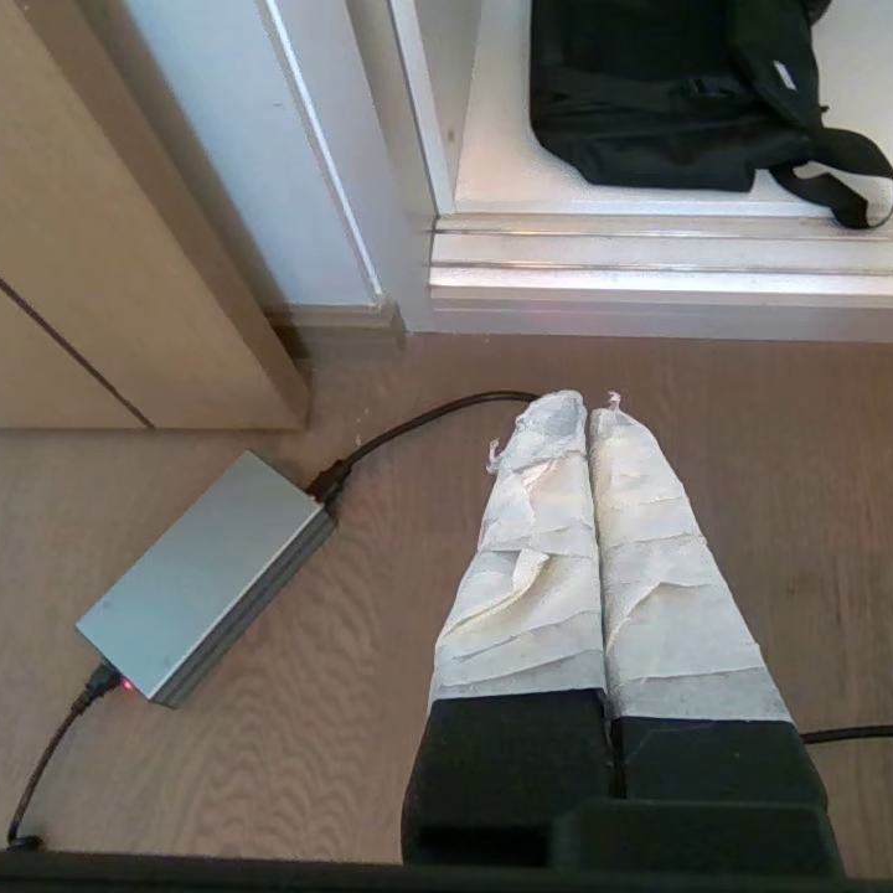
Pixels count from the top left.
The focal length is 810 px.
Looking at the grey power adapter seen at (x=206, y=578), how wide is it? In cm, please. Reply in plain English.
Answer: About 11.5 cm across.
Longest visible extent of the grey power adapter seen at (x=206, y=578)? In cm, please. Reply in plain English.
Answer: Roughly 21.6 cm.
